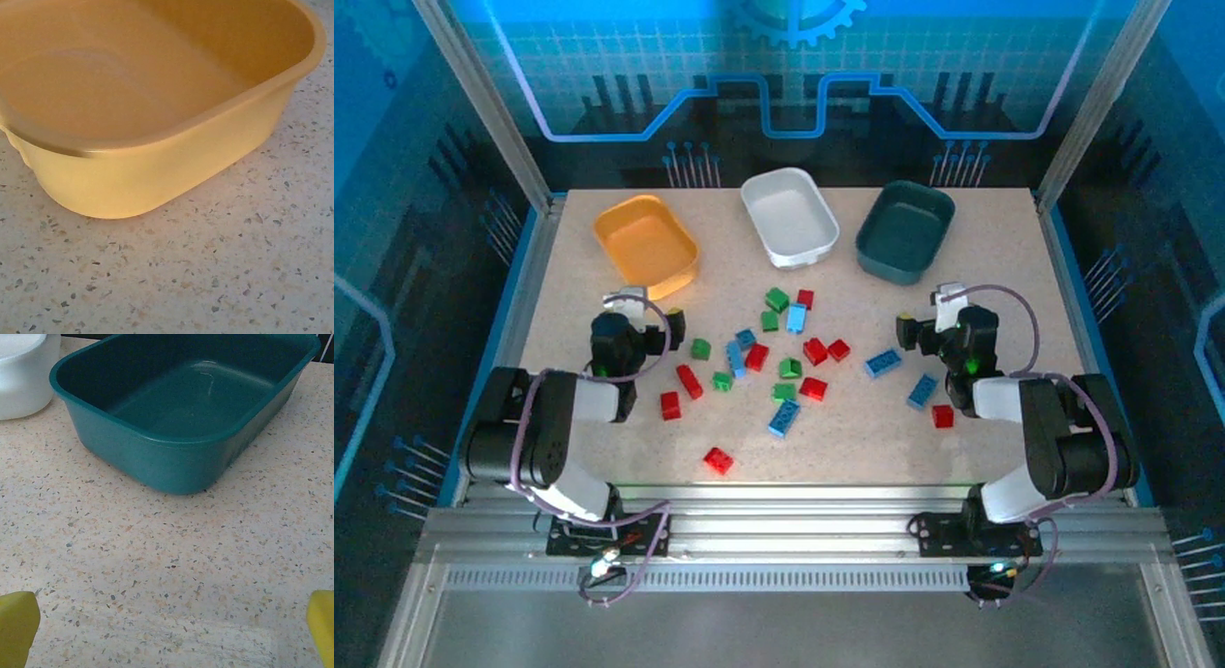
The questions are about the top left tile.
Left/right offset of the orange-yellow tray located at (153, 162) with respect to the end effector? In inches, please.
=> Left by 0.4 inches.
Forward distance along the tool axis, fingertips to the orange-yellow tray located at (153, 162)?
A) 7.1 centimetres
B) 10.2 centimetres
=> A) 7.1 centimetres
